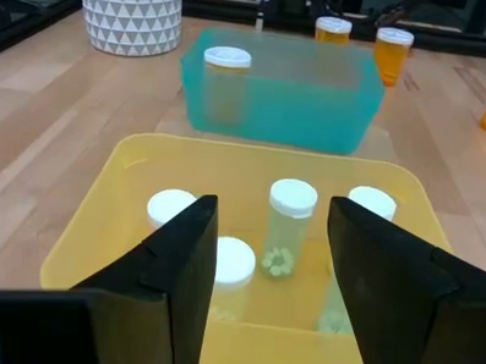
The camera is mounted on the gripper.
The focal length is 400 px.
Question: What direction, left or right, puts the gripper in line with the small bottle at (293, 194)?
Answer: For the small bottle at (293, 194), it's right.

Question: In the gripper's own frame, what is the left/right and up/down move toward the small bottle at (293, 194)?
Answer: Shift 0.8 inches to the right and 1.8 inches down.

